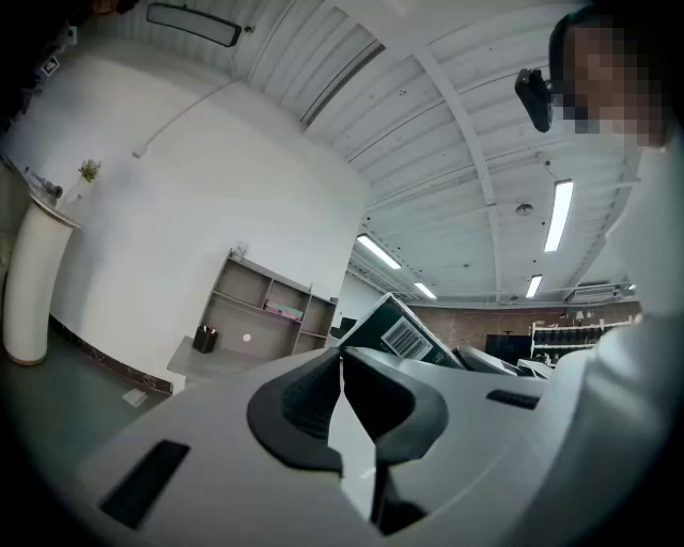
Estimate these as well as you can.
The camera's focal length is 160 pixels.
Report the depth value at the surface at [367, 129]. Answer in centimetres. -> 124.4 centimetres
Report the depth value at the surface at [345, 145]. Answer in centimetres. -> 144.8 centimetres
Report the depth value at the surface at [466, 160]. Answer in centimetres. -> 116.0 centimetres
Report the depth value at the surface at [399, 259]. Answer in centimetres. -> 319.6 centimetres
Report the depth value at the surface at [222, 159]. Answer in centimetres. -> 80.0 centimetres
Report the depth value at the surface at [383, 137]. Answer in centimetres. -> 127.8 centimetres
